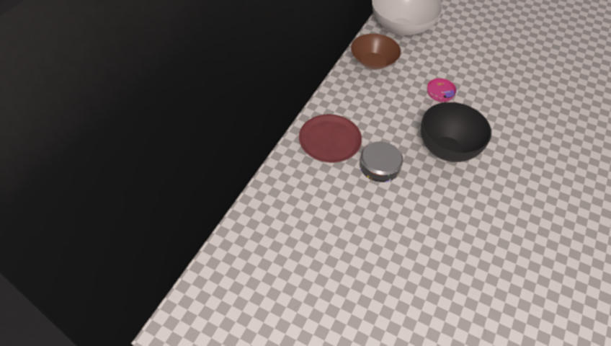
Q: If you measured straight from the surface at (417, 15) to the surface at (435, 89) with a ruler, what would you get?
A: 26.7 centimeters
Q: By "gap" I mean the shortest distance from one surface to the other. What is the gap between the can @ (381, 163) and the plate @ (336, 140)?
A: 1.1 centimeters
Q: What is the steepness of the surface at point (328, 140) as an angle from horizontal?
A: 0 deg
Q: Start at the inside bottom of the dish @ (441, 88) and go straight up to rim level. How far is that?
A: 1.1 centimeters
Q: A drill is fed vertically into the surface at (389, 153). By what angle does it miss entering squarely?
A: 0 deg
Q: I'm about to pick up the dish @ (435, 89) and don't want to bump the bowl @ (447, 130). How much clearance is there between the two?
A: 7.5 centimeters
